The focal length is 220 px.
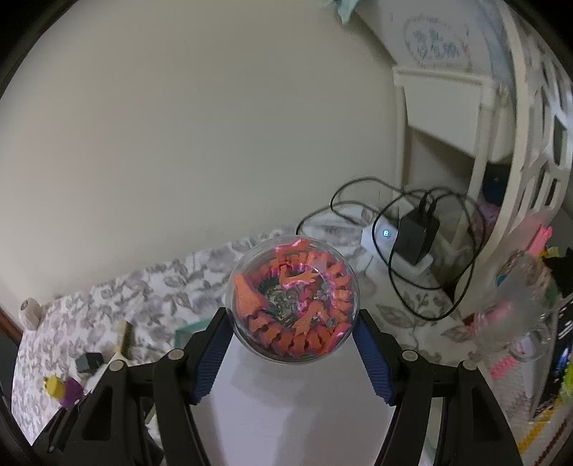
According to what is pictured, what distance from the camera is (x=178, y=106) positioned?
0.265m

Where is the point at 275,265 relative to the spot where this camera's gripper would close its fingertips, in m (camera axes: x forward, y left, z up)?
(-0.019, 0.009, 0.030)

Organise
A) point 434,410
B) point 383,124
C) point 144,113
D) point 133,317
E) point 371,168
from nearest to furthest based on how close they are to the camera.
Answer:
point 434,410, point 144,113, point 133,317, point 383,124, point 371,168

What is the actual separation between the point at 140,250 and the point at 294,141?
396 millimetres

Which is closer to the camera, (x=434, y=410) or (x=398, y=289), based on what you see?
(x=434, y=410)

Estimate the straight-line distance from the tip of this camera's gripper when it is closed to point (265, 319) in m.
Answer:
0.034

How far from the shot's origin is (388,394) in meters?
0.062

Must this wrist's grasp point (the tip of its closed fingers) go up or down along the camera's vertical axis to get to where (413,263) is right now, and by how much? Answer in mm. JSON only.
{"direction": "up", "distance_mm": 22}

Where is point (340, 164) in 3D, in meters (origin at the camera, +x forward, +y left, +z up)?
(0.395, -0.097, 0.170)

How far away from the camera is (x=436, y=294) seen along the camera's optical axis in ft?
0.830

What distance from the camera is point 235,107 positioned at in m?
0.292

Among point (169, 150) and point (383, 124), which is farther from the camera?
point (383, 124)

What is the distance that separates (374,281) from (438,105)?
11.28 inches

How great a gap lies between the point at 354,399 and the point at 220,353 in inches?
6.82

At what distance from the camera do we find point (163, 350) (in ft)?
0.847

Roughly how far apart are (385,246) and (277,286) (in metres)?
0.240

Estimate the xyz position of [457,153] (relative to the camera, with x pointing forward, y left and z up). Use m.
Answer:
(0.409, -0.435, 0.257)

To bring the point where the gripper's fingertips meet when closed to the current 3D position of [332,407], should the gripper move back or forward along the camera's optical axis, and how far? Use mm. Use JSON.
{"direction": "forward", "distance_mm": 54}

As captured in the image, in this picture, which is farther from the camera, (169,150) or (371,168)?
(371,168)

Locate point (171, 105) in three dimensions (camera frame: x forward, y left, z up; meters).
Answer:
(0.260, 0.194, 0.239)

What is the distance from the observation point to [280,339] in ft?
0.314

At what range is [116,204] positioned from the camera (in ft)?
1.102

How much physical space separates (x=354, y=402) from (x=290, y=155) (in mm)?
382

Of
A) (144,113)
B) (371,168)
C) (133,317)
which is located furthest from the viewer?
(371,168)

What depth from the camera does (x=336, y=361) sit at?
0.725 ft

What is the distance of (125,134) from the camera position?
0.862 ft

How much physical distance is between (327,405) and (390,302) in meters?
0.151
